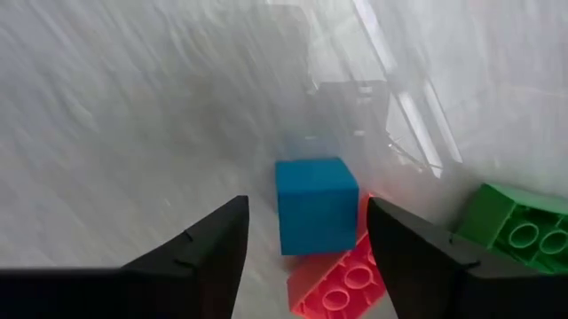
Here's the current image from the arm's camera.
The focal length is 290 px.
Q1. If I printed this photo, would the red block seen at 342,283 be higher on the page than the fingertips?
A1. no

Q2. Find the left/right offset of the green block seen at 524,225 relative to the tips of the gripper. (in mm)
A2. 95 mm to the right

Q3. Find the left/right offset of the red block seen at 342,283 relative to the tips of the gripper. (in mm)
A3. 17 mm to the right

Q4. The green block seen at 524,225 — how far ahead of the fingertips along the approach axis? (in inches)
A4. 0.5 in

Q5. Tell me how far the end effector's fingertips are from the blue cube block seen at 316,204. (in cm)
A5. 0.4 cm

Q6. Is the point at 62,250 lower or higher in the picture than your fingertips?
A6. lower

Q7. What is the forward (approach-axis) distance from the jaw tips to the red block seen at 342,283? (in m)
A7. 0.010 m

